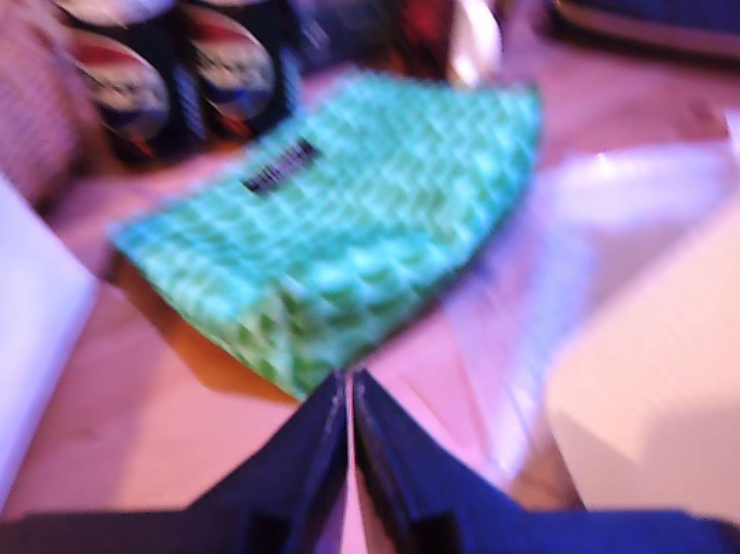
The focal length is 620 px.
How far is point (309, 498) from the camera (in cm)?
8.4
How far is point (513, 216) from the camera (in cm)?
35.3
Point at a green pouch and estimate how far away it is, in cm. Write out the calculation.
Location: (347, 232)
Opposite edges: (193, 327), (529, 86)
Apparent span = √((529 - 193)² + (327 - 86)²) = 413 px
Real span ≈ 21.9 cm
Depth = focal length × real span / apparent span = 620 × 21.9 / 413 = 32.9 cm
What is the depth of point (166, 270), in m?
0.304
